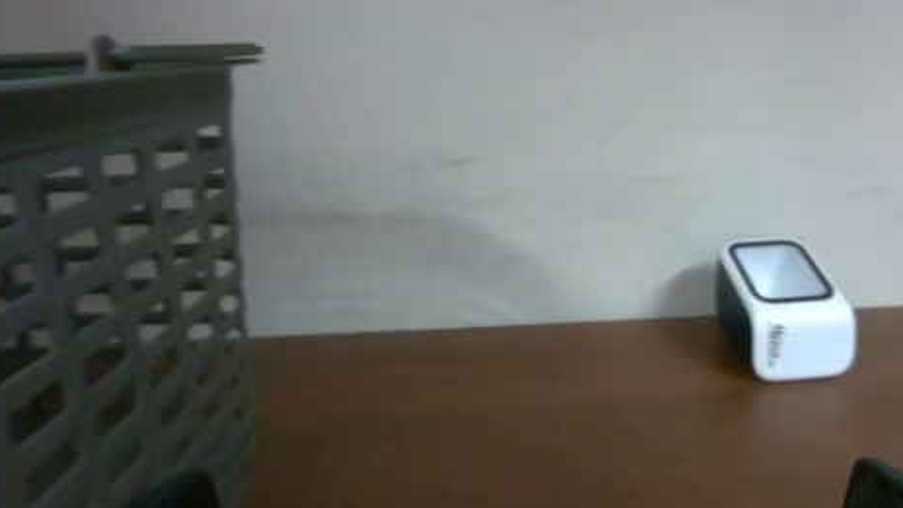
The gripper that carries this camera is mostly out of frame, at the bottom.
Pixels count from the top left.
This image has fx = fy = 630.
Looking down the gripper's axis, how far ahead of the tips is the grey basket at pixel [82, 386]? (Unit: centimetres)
11.7 centimetres from the fingertips.
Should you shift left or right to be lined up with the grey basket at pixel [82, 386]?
The answer is left.
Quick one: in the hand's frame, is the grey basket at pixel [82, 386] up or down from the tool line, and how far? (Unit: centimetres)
Move 6.6 centimetres down.
